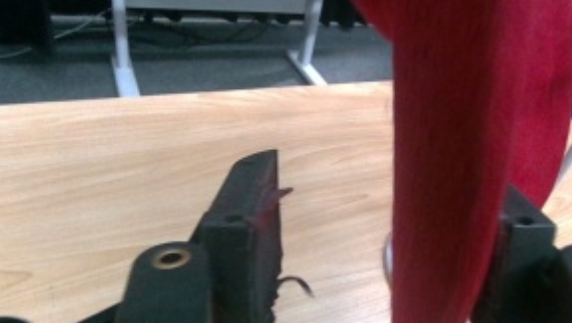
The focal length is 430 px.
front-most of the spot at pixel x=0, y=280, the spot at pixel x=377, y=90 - The spot at pixel x=0, y=280
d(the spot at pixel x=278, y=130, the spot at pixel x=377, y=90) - 172 mm
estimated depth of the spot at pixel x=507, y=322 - 74 mm
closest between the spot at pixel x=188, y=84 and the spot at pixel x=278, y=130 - The spot at pixel x=278, y=130
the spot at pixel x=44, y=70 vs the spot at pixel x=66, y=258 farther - The spot at pixel x=44, y=70
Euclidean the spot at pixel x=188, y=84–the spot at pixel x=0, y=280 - 1427 mm
